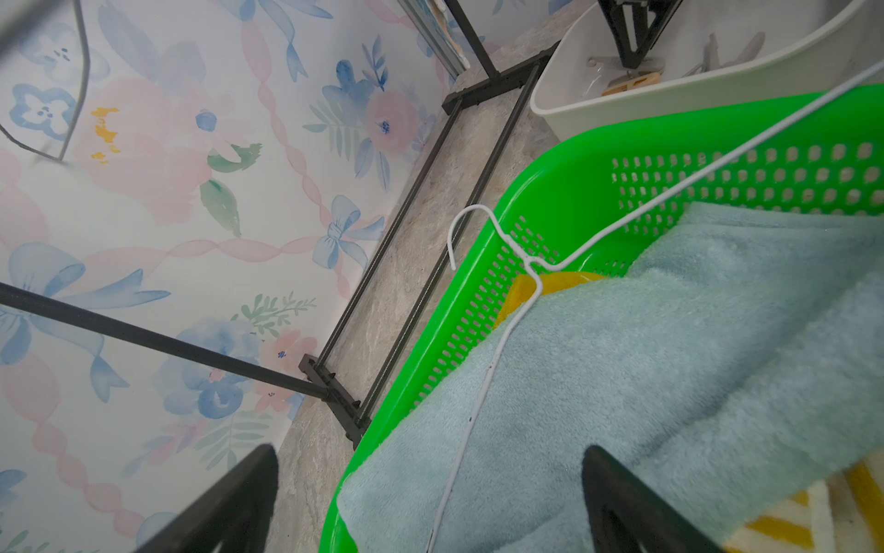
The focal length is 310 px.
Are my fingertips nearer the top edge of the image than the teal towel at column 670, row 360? No
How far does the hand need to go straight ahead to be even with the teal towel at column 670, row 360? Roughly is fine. About 2 in
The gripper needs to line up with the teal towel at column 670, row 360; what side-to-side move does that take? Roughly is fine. 4 in right
